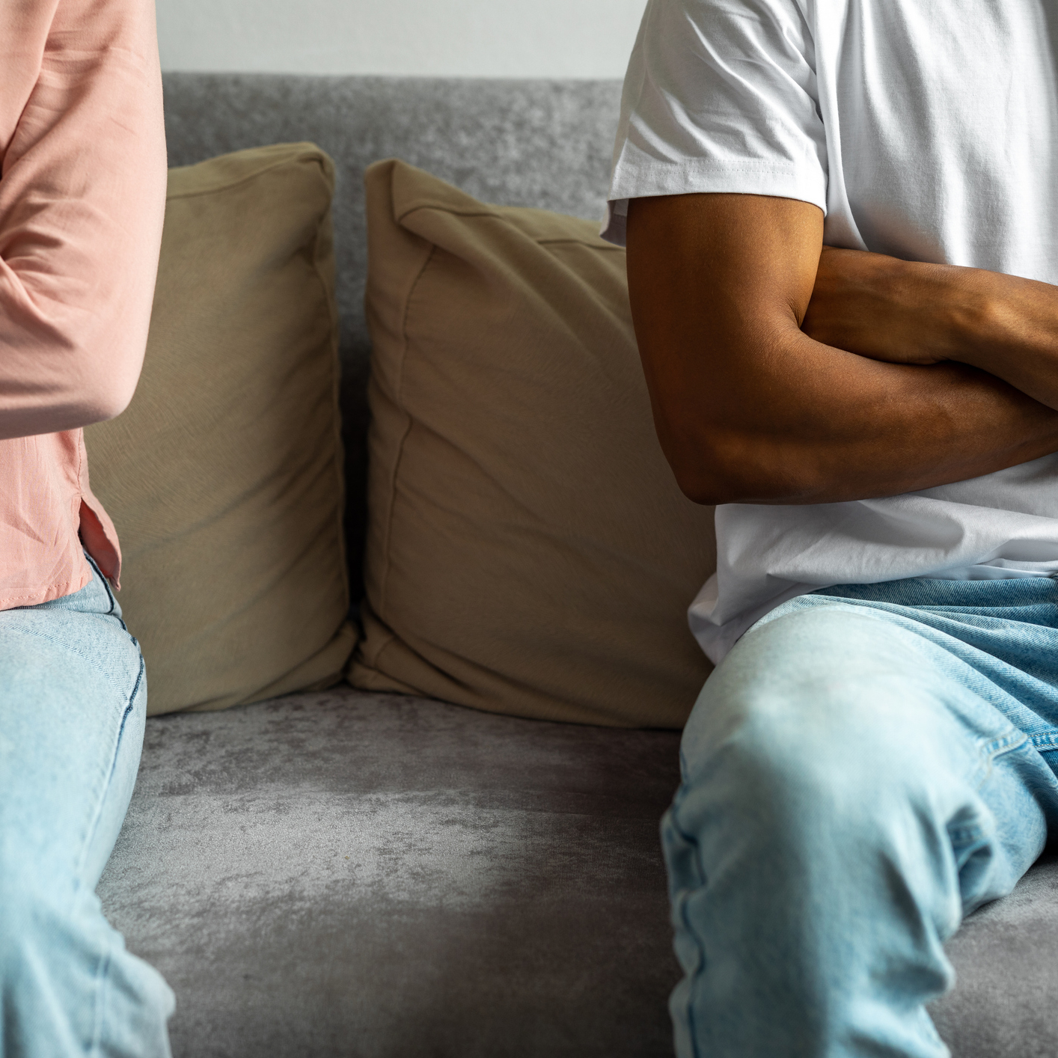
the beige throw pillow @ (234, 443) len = 48 cm.
